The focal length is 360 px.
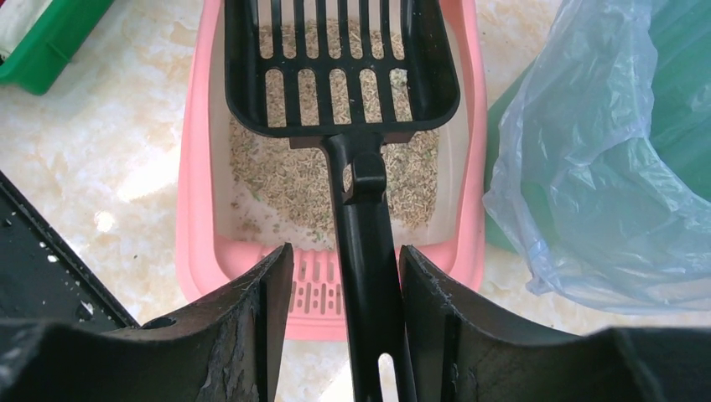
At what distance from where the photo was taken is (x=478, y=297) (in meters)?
0.096

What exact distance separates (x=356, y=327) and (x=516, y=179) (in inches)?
7.27

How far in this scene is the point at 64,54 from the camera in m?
0.396

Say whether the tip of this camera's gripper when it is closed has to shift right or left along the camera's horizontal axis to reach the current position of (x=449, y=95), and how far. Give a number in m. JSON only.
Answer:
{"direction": "right", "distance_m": 0.041}

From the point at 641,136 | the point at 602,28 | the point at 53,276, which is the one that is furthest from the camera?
the point at 53,276

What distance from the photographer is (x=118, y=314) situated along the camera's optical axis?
14.29 inches

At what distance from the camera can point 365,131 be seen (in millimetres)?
135

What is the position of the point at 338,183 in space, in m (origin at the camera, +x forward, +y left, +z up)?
(0.132, 0.006, 0.007)

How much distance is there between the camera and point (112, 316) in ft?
1.186

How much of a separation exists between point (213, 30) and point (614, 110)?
0.284m

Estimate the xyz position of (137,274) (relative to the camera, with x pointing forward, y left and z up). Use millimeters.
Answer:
(374, 227, -74)

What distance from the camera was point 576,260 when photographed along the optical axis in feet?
0.797

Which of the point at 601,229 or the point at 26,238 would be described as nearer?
the point at 601,229

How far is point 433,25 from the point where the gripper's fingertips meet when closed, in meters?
0.102

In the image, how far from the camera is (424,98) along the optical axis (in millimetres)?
151

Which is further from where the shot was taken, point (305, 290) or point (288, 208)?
point (288, 208)

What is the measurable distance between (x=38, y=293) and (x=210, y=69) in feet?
0.944

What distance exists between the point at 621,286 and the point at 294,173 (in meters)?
0.315

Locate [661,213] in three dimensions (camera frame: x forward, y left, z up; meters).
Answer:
(0.185, -0.158, -0.005)

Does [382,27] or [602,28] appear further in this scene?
[602,28]

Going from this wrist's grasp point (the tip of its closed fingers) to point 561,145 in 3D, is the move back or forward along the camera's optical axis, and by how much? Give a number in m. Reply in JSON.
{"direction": "forward", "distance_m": 0.072}

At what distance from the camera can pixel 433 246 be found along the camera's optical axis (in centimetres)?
33.7

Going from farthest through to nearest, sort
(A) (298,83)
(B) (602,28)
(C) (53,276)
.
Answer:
(C) (53,276)
(B) (602,28)
(A) (298,83)

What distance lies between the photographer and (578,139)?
0.206 m

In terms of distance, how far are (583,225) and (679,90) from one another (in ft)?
0.743

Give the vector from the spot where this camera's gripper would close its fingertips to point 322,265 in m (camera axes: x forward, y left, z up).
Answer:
(0.171, 0.025, -0.034)

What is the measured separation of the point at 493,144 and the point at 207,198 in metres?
0.253
